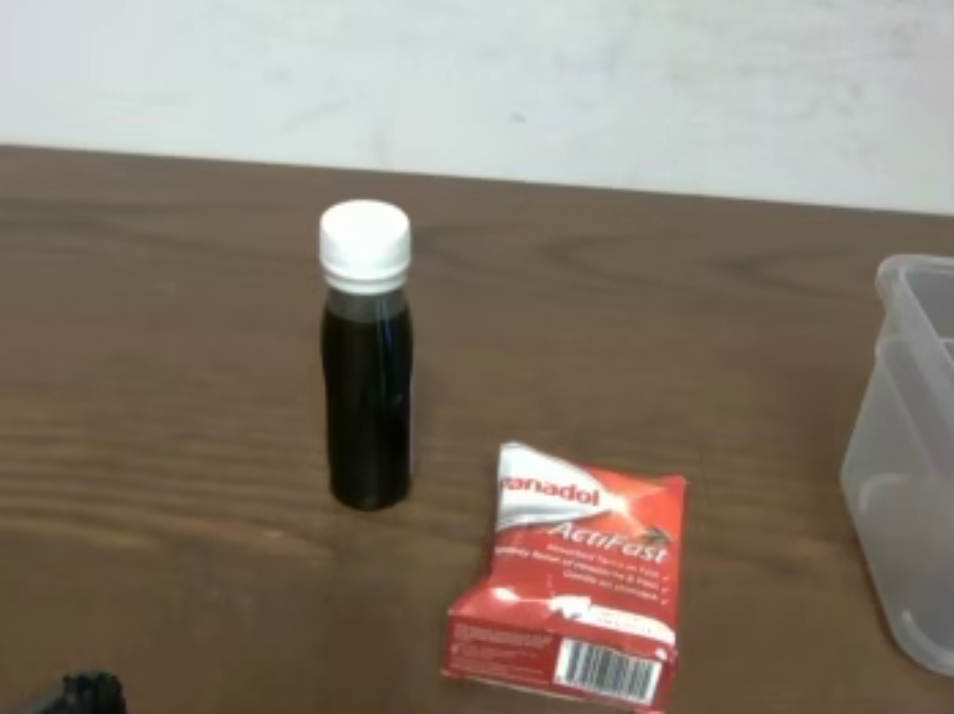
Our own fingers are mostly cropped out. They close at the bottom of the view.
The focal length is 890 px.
Distance of the red Panadol packet from the lens?
Answer:
approx. 26.6 centimeters
right shift needed to reach the white cap? Return a boolean.
Answer:
false
Need the left-right offset of the red Panadol packet wrt the fingertips.
Answer:
1.0 centimeters right
Along the line the hand is pointing, how far ahead of the fingertips does the white cap lie?
Answer:
approx. 20.8 centimeters
